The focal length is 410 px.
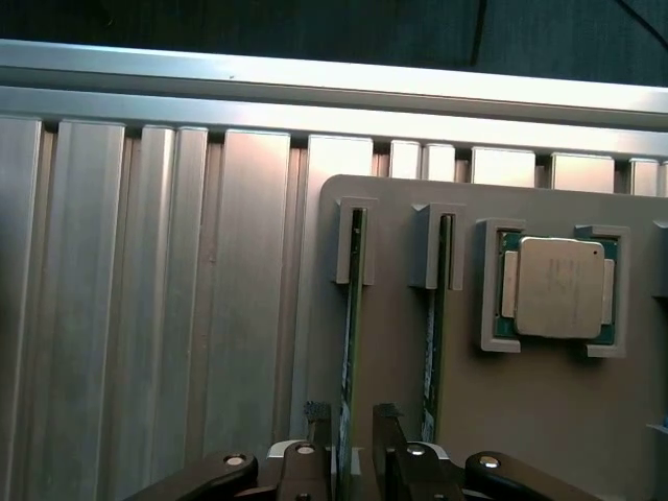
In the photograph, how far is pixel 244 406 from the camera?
0.633 feet

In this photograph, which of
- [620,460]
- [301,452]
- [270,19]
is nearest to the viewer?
[301,452]

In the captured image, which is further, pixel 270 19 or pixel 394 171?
pixel 270 19

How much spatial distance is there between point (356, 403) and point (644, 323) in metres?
0.140

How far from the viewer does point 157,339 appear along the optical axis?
0.194 metres

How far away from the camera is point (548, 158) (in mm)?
204

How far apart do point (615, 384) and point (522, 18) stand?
1.193 meters

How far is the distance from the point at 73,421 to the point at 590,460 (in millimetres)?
242

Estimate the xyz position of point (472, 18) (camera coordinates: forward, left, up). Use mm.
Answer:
(1074, -367, 626)

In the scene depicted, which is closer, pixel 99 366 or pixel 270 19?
pixel 99 366

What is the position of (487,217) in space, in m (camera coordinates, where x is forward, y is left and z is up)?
(0.191, -0.072, 0.018)

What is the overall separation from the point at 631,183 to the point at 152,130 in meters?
0.236

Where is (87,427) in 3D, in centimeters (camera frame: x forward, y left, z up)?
(19.1, 11.6, -8.1)

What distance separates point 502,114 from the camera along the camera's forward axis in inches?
8.03

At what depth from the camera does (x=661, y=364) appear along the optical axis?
0.625 feet

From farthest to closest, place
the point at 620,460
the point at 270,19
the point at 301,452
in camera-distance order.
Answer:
1. the point at 270,19
2. the point at 620,460
3. the point at 301,452

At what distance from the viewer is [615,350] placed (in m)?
0.178

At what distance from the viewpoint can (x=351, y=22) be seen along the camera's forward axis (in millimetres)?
1055

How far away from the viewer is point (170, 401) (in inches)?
7.59

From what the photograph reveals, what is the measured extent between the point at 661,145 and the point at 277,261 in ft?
0.656

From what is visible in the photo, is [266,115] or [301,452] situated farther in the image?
[266,115]

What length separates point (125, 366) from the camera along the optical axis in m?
0.193

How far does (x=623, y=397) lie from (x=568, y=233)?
0.080 m
